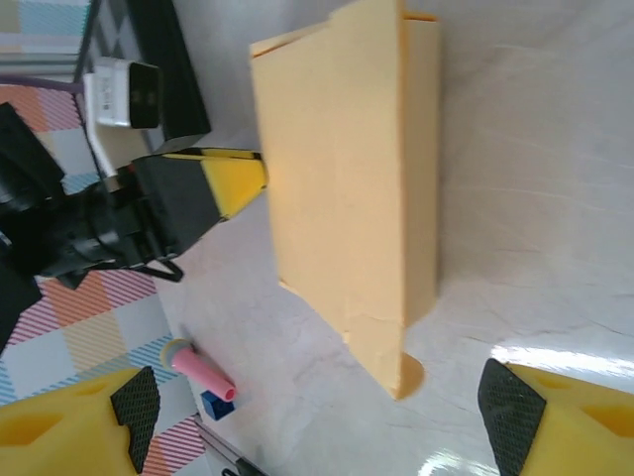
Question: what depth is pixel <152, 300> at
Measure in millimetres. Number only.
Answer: 766

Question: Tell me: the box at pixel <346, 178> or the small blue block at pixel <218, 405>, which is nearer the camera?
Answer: box

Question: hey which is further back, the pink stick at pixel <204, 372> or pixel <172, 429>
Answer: pixel <172, 429>

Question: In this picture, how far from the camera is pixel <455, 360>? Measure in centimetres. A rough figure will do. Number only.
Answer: 23

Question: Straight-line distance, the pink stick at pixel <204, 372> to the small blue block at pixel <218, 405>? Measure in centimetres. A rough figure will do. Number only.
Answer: 5

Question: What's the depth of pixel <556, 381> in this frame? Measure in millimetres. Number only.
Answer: 78

